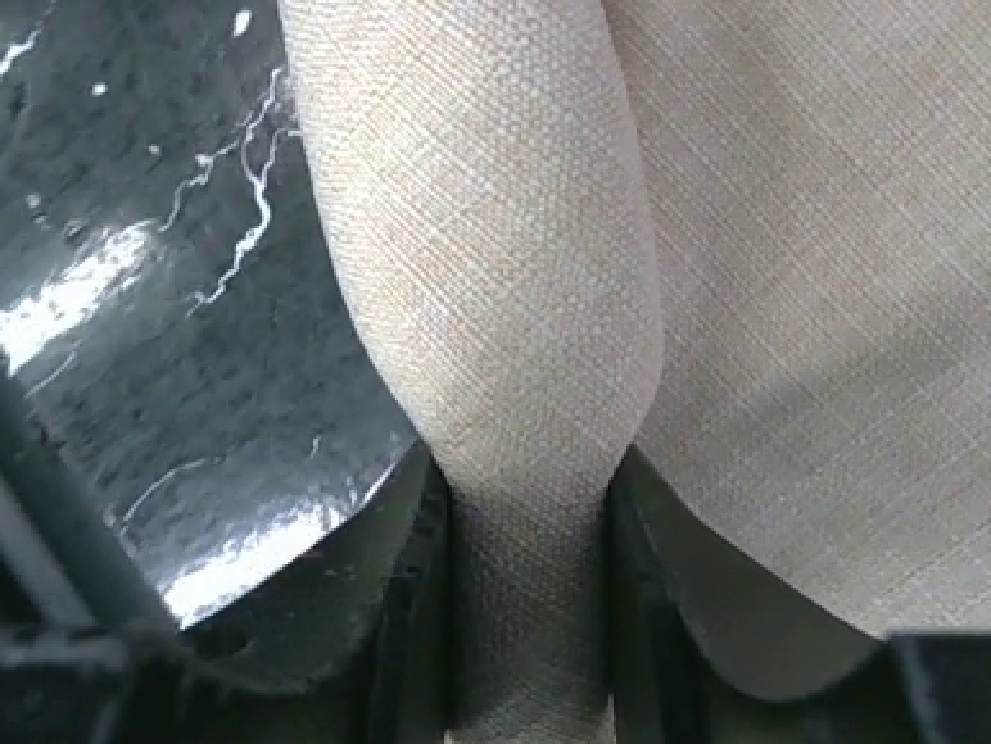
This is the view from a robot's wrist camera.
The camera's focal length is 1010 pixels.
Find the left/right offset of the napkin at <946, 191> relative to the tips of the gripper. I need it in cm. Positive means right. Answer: 5.3
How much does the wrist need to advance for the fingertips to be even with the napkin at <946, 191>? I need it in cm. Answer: 1.5
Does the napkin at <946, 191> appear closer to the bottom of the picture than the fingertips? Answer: no
